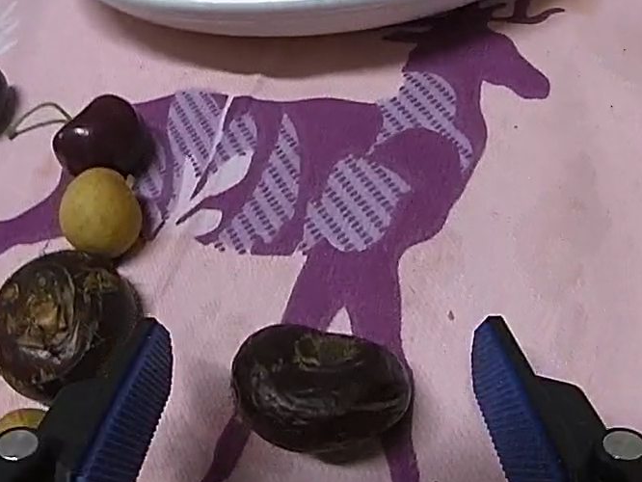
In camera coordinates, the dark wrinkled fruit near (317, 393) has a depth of 10.8cm.
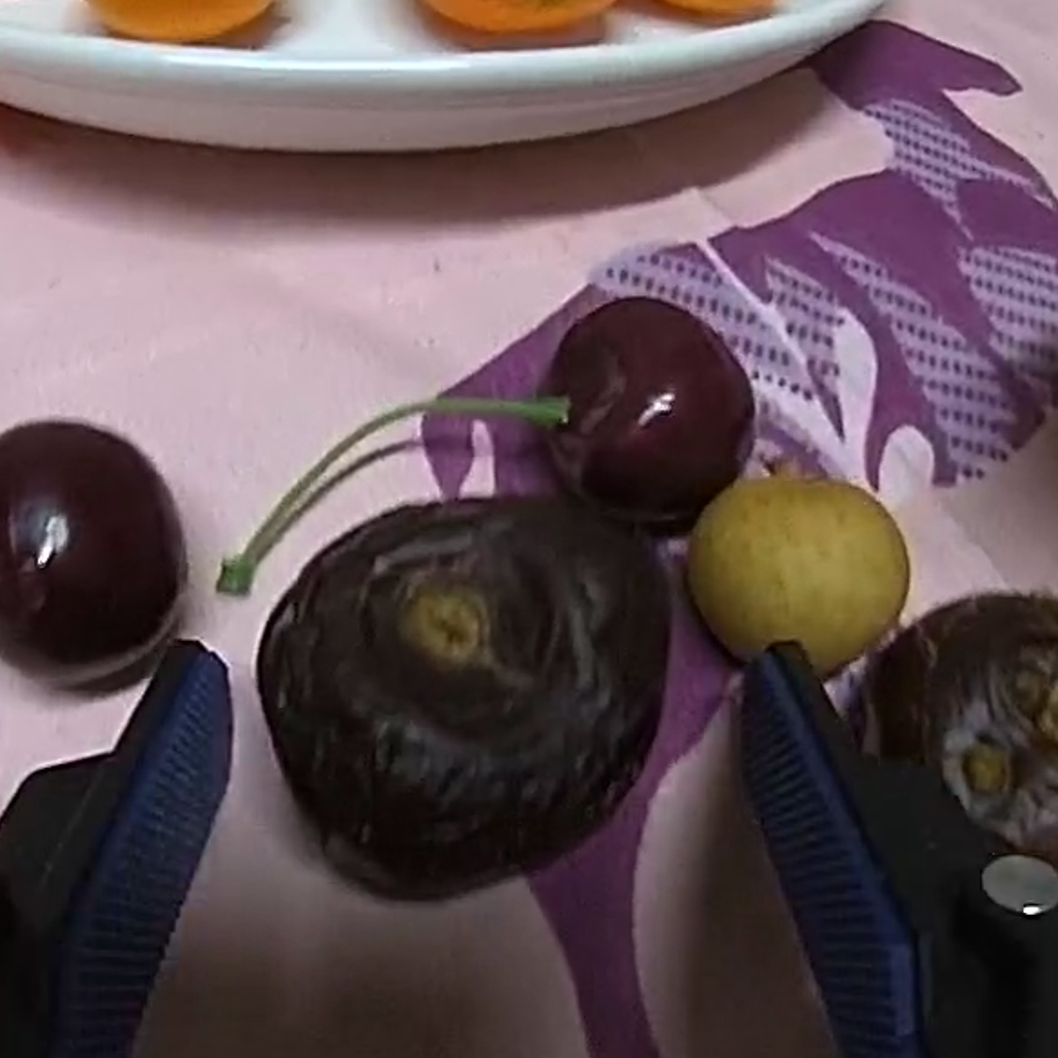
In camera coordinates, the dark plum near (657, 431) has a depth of 13.1cm.
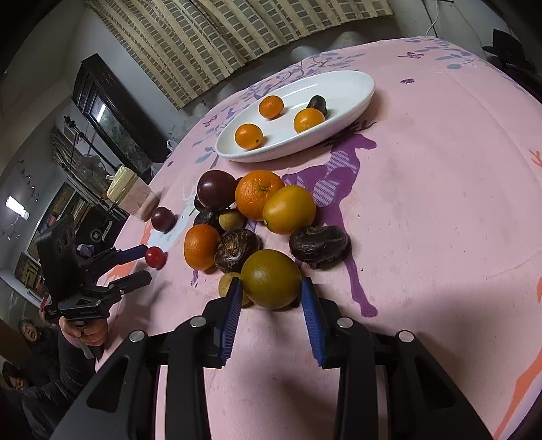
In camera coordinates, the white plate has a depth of 25.0cm.
